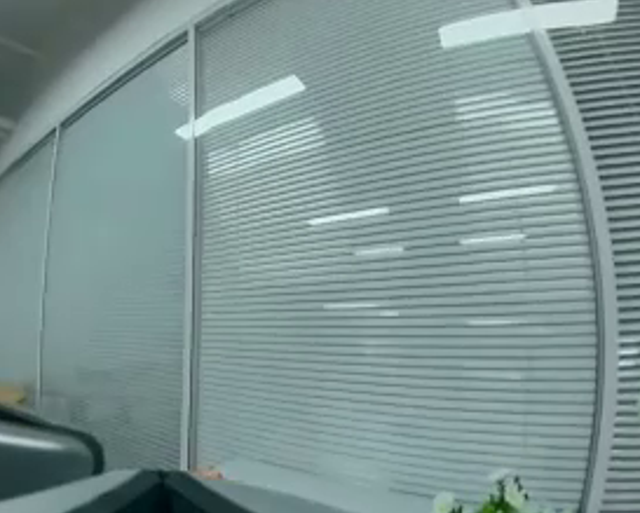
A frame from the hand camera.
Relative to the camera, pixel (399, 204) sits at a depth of 973 mm.
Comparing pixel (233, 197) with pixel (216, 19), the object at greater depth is pixel (216, 19).
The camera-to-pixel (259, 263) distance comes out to 1085 mm.
